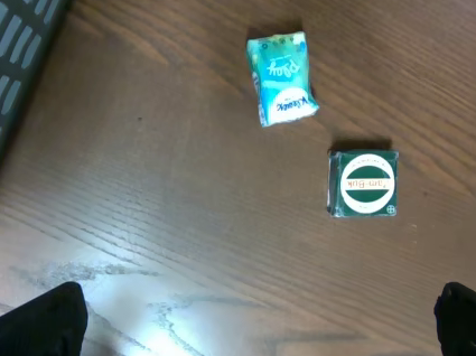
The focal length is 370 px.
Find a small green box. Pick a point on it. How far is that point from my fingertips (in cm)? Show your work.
Where the fingertips would meet: at (253, 305), depth: about 9.5 cm
Small green box: at (363, 169), depth: about 34.2 cm
Ahead = object depth - fingertip depth = 34.2 - 9.5 = 24.7 cm
Right of the fingertips: about 10.0 cm
Down from the fingertips: about -4.0 cm
Straight-line distance = sqrt(ahead^2 + right^2 + down^2) = sqrt(24.7^2 + 10.0^2 + (-4.0)^2) = 26.9 cm
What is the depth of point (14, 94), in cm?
26.5
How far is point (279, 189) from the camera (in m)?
0.356
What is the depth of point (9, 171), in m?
0.313
